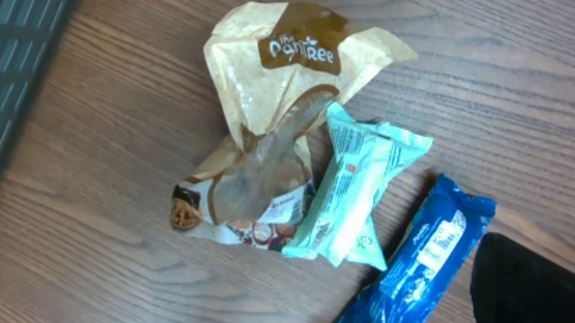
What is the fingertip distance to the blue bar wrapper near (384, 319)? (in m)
The fingertips are 0.301 m from the blue bar wrapper near (384, 319).
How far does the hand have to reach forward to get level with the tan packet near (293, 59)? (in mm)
222 mm more.
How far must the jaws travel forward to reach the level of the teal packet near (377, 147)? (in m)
0.214 m.
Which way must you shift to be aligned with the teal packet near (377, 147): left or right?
Easy: right.
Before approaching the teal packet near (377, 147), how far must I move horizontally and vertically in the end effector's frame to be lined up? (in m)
The sideways and vertical offset from the gripper's axis to the teal packet near (377, 147) is 0.109 m to the right and 0.107 m down.
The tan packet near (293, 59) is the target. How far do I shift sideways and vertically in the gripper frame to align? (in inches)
To center the tan packet near (293, 59) on the tool axis, the gripper moves 1.7 in to the right and 1.6 in down.
